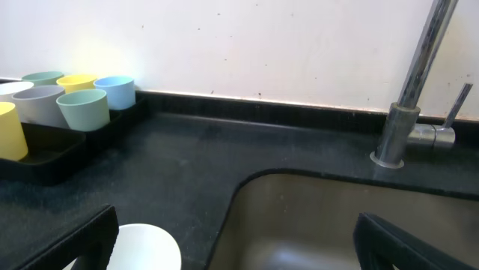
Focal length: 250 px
> Does the yellow cup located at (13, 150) come after or before the image centre in a left-to-right scan?
before
> Trimming one side off the image so that the faucet stays in, which side goes, the right or left?
left
> Which side of the yellow cup is the faucet on, right or left?
right
